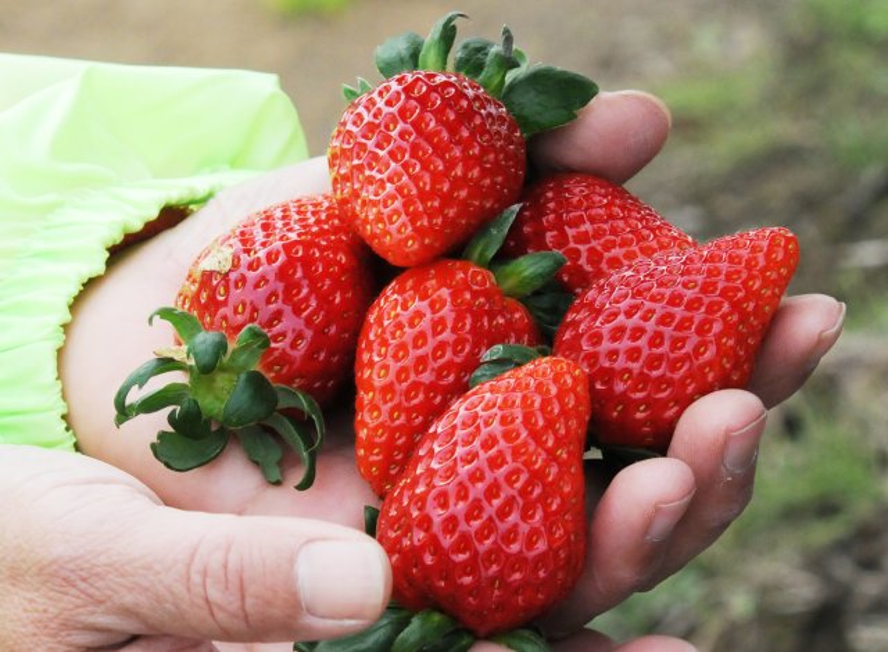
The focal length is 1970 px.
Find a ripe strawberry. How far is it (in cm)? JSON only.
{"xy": [436, 344], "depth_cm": 35.8}
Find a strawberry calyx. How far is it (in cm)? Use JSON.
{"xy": [490, 70], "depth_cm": 39.5}
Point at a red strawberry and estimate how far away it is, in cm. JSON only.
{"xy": [496, 501], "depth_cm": 33.1}
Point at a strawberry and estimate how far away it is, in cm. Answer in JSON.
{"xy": [267, 336], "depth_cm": 36.1}
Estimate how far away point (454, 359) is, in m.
0.358
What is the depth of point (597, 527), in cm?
34.7
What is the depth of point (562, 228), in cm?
38.7
